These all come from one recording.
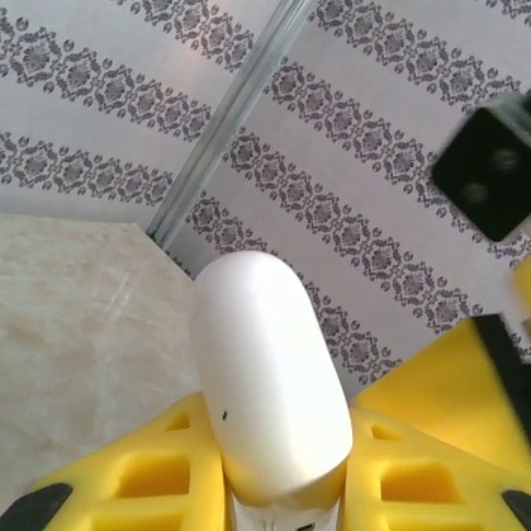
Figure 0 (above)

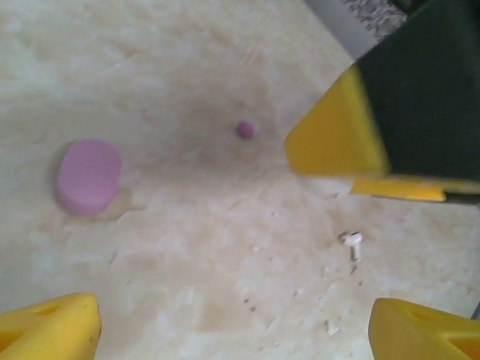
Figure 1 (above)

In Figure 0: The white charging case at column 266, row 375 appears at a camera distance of 0.07 meters.
